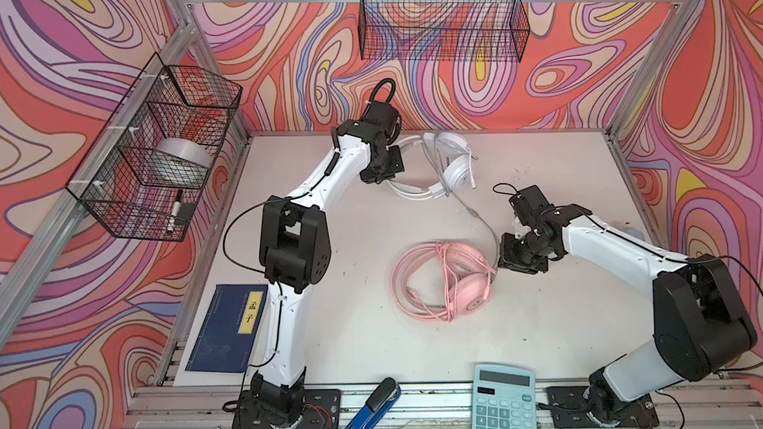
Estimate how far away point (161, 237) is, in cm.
69.3
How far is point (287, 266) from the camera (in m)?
0.579
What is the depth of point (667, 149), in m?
1.031
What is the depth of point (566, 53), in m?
1.092
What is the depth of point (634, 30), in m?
1.031
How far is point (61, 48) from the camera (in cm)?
62.3
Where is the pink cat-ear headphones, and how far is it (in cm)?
(468, 277), 82.8 cm
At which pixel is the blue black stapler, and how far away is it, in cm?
(389, 391), 72.2 cm
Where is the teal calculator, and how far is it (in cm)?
(504, 398), 74.2 cm
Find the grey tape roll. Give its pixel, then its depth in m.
(186, 163), 0.713 m
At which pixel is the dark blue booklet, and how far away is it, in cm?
(225, 334), 83.0 cm
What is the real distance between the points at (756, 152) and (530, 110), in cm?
57.9
